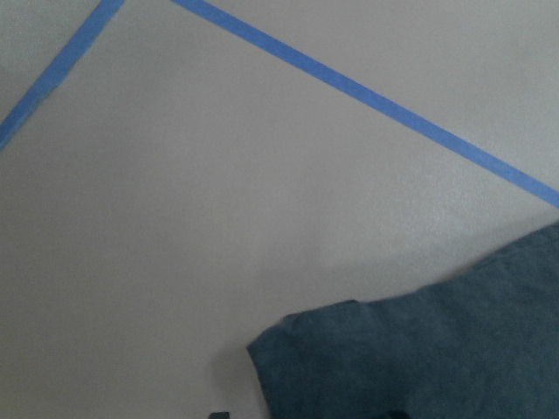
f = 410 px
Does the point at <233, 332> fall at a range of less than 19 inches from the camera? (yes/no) Yes
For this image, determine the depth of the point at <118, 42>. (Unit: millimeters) Roughly 211 millimeters.
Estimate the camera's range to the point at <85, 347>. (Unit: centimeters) Its depth is about 17.9 centimeters.
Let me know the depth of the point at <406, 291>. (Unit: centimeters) Close to 21.6 centimeters.
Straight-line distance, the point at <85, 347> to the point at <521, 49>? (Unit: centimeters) Best guess: 31.2 centimeters.
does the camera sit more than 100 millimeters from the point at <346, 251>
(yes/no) Yes
